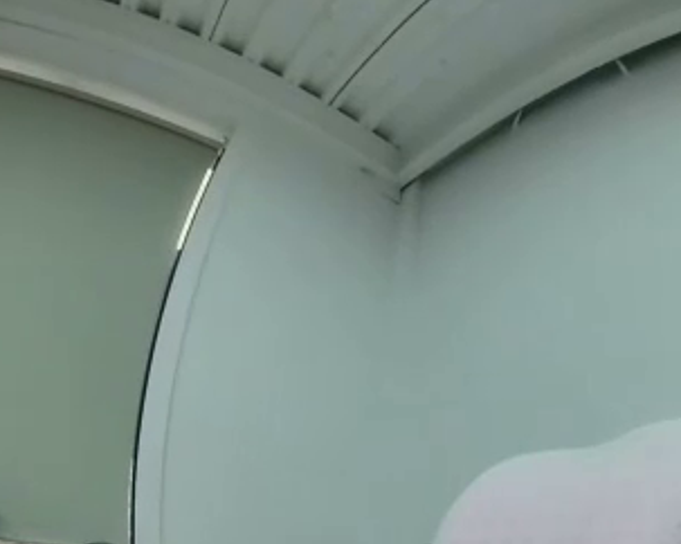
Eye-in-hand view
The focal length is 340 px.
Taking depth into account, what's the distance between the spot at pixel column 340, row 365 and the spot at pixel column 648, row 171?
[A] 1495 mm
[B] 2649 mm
A
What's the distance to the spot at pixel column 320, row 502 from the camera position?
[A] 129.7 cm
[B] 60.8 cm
A
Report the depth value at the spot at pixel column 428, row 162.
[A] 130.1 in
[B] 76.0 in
B
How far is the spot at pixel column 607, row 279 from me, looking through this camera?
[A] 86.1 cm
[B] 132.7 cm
A
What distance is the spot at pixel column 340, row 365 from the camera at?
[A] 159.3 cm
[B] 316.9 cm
A
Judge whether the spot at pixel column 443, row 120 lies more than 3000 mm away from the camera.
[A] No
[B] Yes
A
